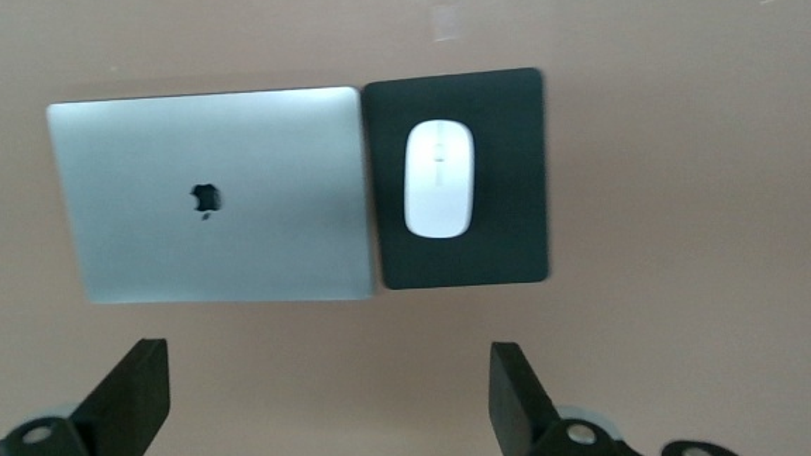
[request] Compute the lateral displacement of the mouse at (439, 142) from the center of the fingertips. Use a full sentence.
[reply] To line the gripper up with the mouse at (439, 142), it needs to move 0.079 metres to the right.
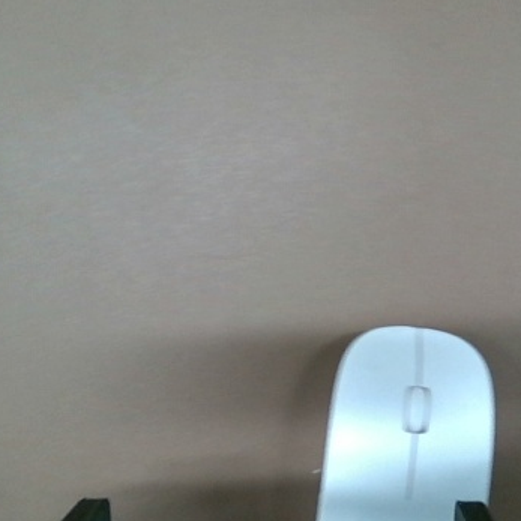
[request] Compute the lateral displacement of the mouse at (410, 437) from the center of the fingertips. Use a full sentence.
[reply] To line the gripper up with the mouse at (410, 437), it needs to move 0.042 metres to the right.
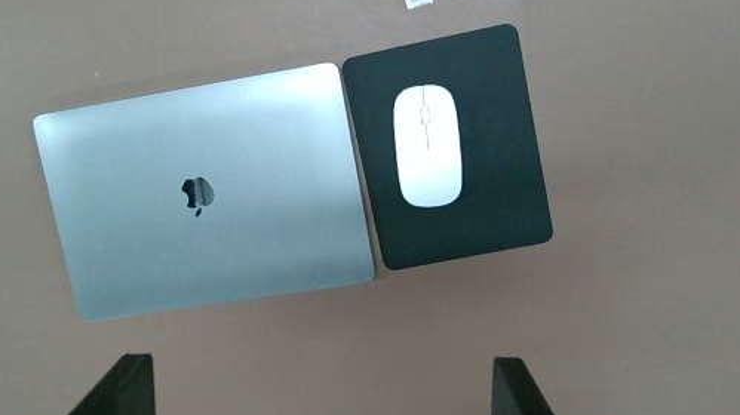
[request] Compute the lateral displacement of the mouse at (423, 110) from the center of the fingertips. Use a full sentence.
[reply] To line the gripper up with the mouse at (423, 110), it needs to move 0.068 metres to the right.
